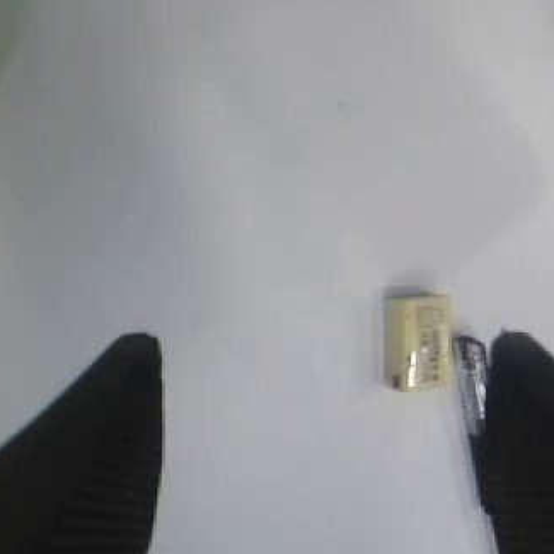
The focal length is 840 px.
[INFO] the eraser sideways distance from gripper: Right 34mm
[INFO] gripper approach offset of the eraser: 155mm
